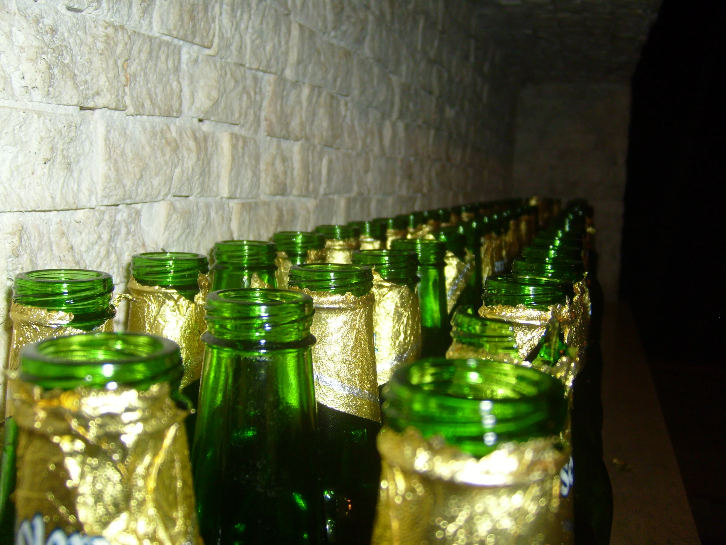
Operator: Give the depth of the green glass bottle located at <393, 308> relative to the camera. Use cm. Tell me briefly.
Robot: Estimated at 36.5 centimeters.
Operator: How far back from the lens is the stone block located at <186, 224>, in cm? Tell me briefly.
Robot: I'd estimate 47.2 centimeters.
Operator: checking depth order, pixel <158, 29> or pixel <350, 383> nearer the camera? Tell me briefly.
Robot: The closer one is pixel <350, 383>.
Operator: If I'm looking through this camera, how far away is the crumpled gold foil located at <345, 352>, in cm? Tell me briefly.
Robot: 30.6 centimeters or so.
Operator: What's the depth of pixel <54, 323> in this frame, in cm? Tell me briefly.
Robot: Estimated at 28.4 centimeters.
Operator: What's the camera's distance to pixel <283, 443>, in cm? Tell me briefly.
Robot: Maybe 27.5 centimeters.
